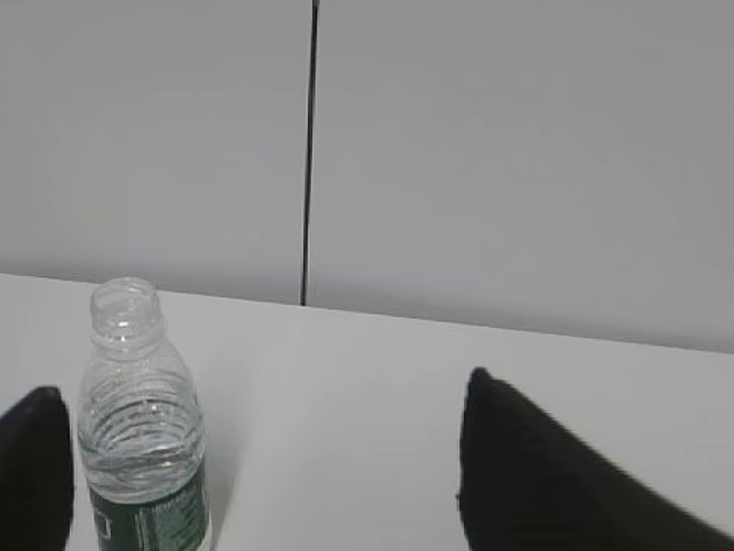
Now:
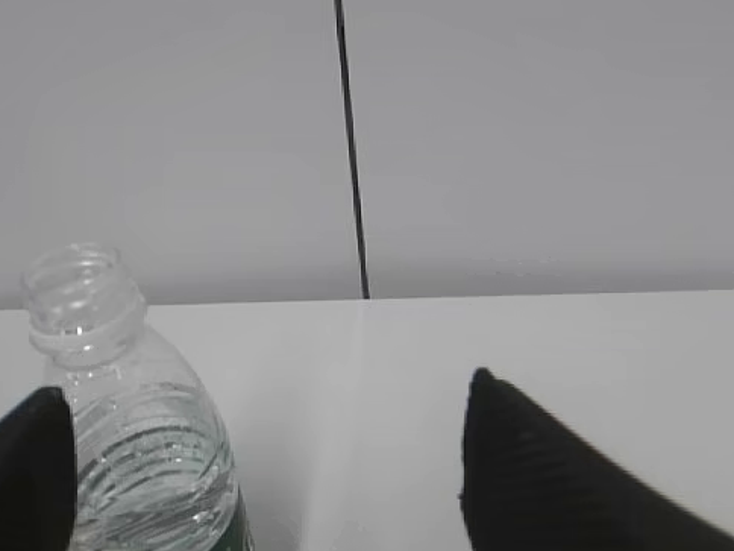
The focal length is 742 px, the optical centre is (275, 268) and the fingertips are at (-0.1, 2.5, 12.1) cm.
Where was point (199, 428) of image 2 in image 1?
[185, 405]
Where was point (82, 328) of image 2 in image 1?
[125, 337]
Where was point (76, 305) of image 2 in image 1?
[124, 324]
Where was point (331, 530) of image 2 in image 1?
[265, 482]
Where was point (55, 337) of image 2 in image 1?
[106, 340]
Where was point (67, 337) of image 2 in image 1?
[114, 341]
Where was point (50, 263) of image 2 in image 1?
[111, 293]
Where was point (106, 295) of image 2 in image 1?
[144, 318]
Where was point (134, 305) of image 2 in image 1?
[160, 325]
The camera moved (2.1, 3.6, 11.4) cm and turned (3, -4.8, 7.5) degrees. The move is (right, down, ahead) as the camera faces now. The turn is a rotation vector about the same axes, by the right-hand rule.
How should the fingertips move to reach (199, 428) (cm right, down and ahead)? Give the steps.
Match in image 1: (185, 405)
Lens distortion: small
Corrected for the turn = (185, 405) rotated by (-3, 4.8, -7.5) degrees = (268, 451)
Parallax in x = 268 − 199 = 69 px
Pixels from centre = 268 − 275 = -7 px
Depth = (focal length × move right − pixels from centre × move ahead) / parallax = (742 × 2.1 − (-7) × 11.4) / 69 = (1558.2 − (-79.8)) / 69 = 1638 / 69 = 23.7 cm
Right of the camera = (x − centre x) × depth / focal length = (199 − 275) × 23.7 / 742 = -2.4 cm
Down from the camera = (y − centre y) × depth / focal length = (428 − 268) × 23.7 / 742 = 5.1 cm
Offset = (right, down, depth) − fingertips = (-2.4, 5.1, 23.7) − (-0.1, 2.5, 12.1) = (-2.3, 2.6, 11.6) cm
Between the fingers? no
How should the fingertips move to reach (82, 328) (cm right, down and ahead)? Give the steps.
Match in image 1: (125, 337)
Lens distortion: small
Corrected for the turn = (125, 337) rotated by (-3, 4.8, -7.5) degrees = (201, 390)
Parallax in x = 201 − 82 = 119 px
Pixels from centre = 201 − 275 = -74 px
Depth = (focal length × move right − pixels from centre × move ahead) / parallax = (742 × 2.1 − (-74) × 11.4) / 119 = (1558.2 − (-843.6)) / 119 = 2401.8 / 119 = 20.2 cm
Right of the camera = (x − centre x) × depth / focal length = (82 − 275) × 20.2 / 742 = -5.3 cm
Down from the camera = (y − centre y) × depth / focal length = (328 − 268) × 20.2 / 742 = 1.6 cm
Offset = (right, down, depth) − fingertips = (-5.3, 1.6, 20.2) − (-0.1, 2.5, 12.1) = (-5.2, -0.9, 8.1) cm
Between the fingers? no
